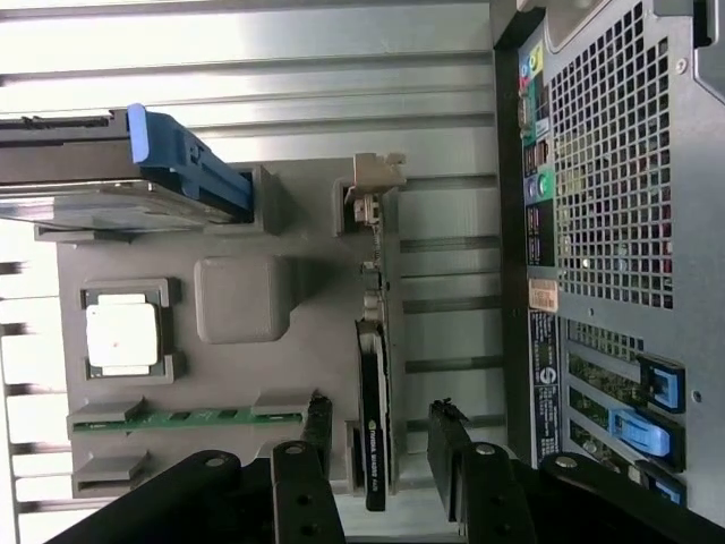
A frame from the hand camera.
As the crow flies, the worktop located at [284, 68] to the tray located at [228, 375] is 20.1 cm.
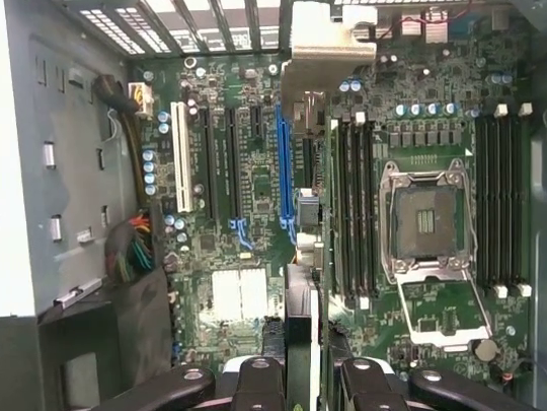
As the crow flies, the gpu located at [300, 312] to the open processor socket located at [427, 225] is 23.1 cm.
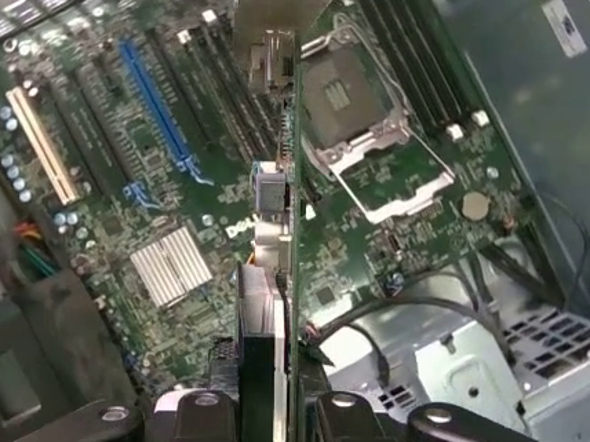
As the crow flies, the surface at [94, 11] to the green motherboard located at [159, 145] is 10.5 cm.
